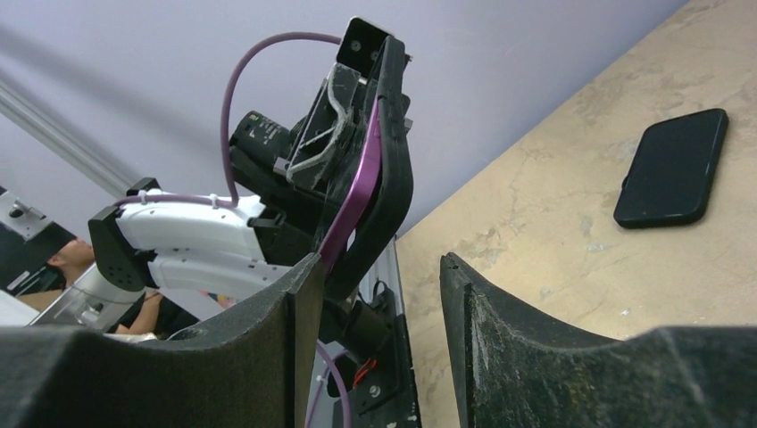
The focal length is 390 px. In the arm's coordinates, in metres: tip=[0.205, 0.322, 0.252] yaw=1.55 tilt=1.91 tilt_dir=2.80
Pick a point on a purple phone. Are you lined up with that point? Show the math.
Purple phone: pixel (369, 167)
Where the gripper would land if it went straight down: (381, 259)
Error right in the image: about 0.022 m (measured in the arm's xy plane; from this camera angle, the point appears left of the landing spot)
Error up in the image: about -0.002 m
Image right, in the arm's axes = (cos(yaw), sin(yaw)) = (cos(1.55), sin(1.55)) = (0.021, 1.000)
Image up, in the arm's axes = (-sin(yaw), cos(yaw)) = (-1.000, 0.021)
Move = error right * image right + error up * image up = 0.022 * (0.021, 1.000) + (-0.002) * (-1.000, 0.021) = (0.002, 0.022) m
New position = tip + move = (0.205, 0.322) + (0.002, 0.022) = (0.207, 0.344) m
Length of the move = sqrt(0.002^2 + 0.022^2) = 0.022 m
Lined up (within 0.02 m)? 0.022 >= 0.02, so no
